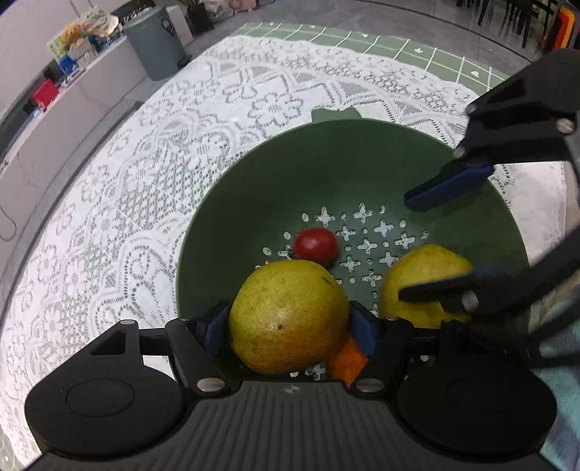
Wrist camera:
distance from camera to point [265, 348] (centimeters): 12
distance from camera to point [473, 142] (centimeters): 10
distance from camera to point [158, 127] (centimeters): 32
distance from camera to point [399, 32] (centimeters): 108
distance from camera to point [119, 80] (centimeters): 108
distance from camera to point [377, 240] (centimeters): 21
